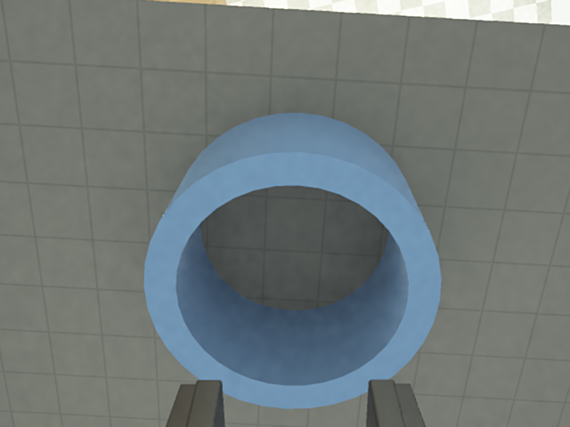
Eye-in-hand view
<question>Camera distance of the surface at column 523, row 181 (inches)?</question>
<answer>8.7 inches</answer>
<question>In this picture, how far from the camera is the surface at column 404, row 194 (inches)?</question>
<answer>7.0 inches</answer>
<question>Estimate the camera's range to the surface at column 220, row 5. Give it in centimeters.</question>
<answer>19.8 centimeters</answer>
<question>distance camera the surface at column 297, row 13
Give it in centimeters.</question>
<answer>19.8 centimeters</answer>
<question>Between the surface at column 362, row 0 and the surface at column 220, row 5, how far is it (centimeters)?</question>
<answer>65.8 centimeters</answer>
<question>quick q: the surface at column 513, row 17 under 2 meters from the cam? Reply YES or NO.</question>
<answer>YES</answer>
